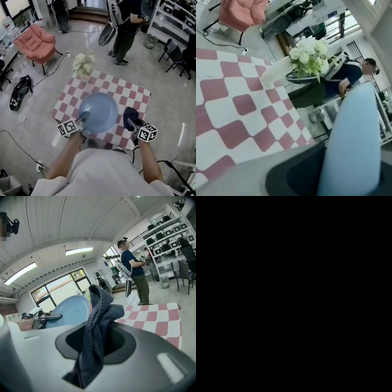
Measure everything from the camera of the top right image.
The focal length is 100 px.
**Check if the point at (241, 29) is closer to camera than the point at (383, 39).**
yes

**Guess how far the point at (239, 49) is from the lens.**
That's 155 centimetres.

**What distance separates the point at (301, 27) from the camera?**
Roughly 327 centimetres.

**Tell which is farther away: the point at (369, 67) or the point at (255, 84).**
The point at (369, 67) is farther.

